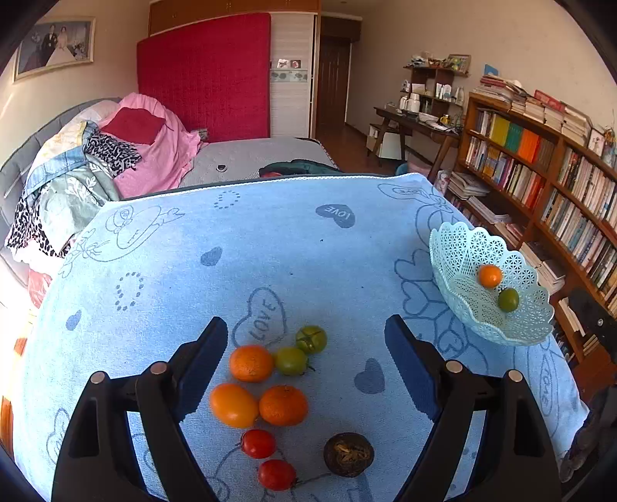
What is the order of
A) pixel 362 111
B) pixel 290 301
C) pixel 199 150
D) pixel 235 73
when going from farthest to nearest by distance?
pixel 362 111 > pixel 235 73 > pixel 199 150 > pixel 290 301

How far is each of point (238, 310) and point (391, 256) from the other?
0.218 meters

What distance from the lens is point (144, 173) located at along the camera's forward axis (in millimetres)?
966

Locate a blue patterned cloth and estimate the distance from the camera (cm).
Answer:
(270, 248), 33.0 cm

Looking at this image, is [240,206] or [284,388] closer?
[284,388]

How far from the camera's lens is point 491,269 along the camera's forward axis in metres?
0.264

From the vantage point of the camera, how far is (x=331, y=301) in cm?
26.8

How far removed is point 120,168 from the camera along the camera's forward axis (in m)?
0.818

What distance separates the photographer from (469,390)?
5.4 centimetres

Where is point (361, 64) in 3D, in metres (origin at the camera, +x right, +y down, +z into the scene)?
(1.059, -3.628, 3.350)

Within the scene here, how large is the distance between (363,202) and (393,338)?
14.41 inches

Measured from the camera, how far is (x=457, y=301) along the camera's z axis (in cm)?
19.1

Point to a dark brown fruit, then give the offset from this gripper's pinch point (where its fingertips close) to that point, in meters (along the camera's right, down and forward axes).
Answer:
[348, 454], offset (0.032, 0.112, -0.003)

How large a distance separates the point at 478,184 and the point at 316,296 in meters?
1.742

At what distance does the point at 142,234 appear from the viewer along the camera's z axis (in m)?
0.331

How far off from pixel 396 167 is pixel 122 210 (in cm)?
287.3

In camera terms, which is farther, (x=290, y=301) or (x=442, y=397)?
(x=290, y=301)

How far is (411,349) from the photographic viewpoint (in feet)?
0.265

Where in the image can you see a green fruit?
(508, 300)

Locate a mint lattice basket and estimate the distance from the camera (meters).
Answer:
(466, 251), 0.306 meters

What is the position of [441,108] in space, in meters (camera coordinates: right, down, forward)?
(1.266, -1.366, 1.639)
